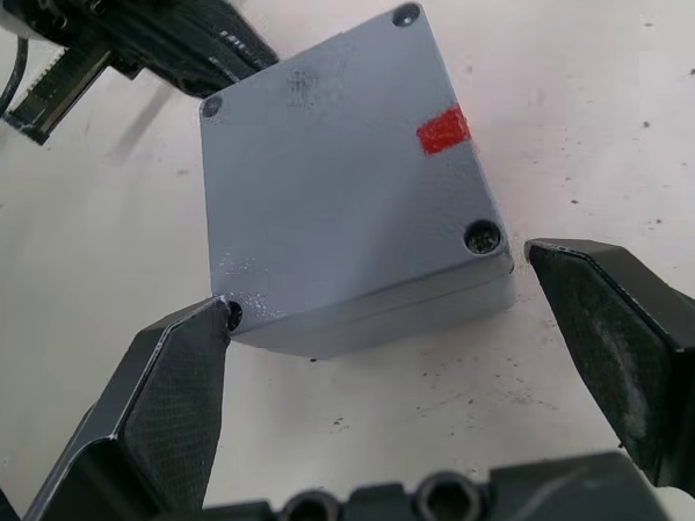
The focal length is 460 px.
Point [66, 28] sits 14 centimeters from the camera.
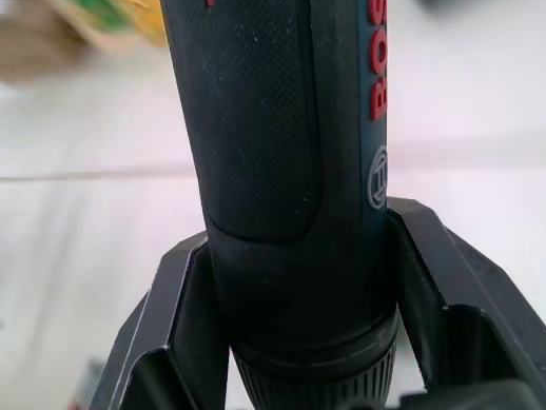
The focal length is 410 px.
Point [469, 249] sits 7 centimeters from the camera.
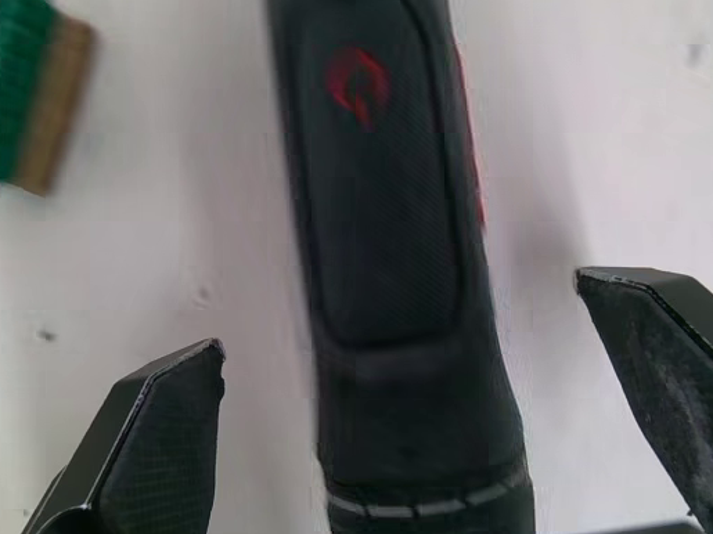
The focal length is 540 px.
Point [211, 282] sits 12 centimeters from the camera.
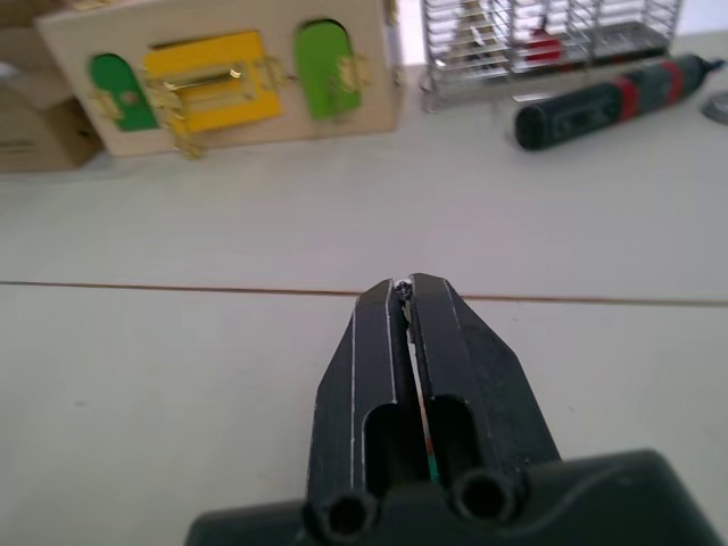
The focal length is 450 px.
Point [382, 414] sits 7 centimeters from the camera.
